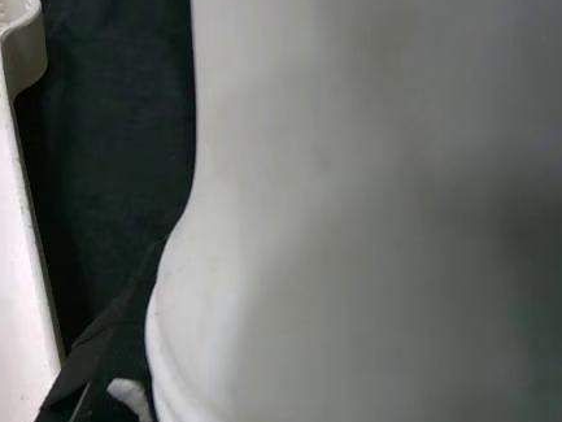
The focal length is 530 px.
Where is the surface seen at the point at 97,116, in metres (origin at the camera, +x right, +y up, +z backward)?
(-0.104, 0.055, -0.311)

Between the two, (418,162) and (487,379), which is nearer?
(487,379)

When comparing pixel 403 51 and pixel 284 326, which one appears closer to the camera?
pixel 284 326

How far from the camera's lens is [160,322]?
66mm

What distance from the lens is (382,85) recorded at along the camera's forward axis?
0.279 feet

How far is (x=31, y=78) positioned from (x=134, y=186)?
10.4 cm

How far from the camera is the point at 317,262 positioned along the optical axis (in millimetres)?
65

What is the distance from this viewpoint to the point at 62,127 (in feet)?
0.992

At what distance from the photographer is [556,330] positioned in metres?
0.061

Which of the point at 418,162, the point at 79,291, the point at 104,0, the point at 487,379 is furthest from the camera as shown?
the point at 104,0

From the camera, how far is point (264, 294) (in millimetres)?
63

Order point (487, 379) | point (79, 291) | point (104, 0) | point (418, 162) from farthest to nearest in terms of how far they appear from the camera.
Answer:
point (104, 0) → point (79, 291) → point (418, 162) → point (487, 379)

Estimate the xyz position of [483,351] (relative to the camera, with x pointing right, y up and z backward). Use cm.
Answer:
(2.2, -1.5, -5.9)

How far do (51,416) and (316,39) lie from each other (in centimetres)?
6.6

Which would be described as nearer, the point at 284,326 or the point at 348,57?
the point at 284,326

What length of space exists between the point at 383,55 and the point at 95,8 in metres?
0.357

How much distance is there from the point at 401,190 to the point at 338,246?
0.015 m

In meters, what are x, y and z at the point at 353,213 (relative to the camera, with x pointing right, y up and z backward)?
(0.009, 0.000, -0.069)

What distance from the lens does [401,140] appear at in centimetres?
8.1

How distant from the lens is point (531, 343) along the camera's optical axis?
6.0 cm

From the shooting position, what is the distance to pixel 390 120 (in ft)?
0.273

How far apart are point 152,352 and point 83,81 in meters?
0.297

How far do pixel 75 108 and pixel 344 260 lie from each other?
0.937ft
